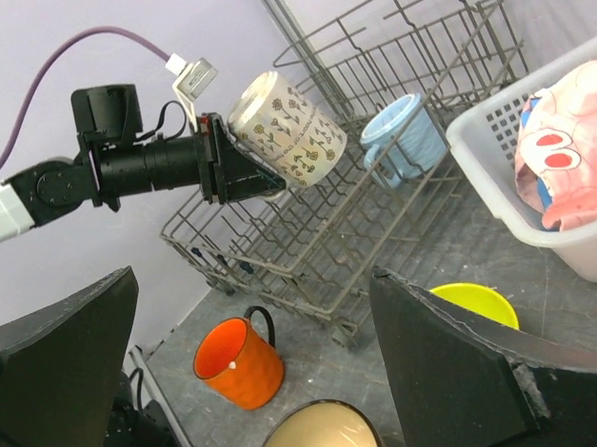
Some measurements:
sideways move needed to align with the patterned mug @ [282, 127]? Round it.
Maybe 3 cm right.
Say whether the orange mug @ [236, 360] is less than 50 cm from the pincer tips. Return a boolean.
true
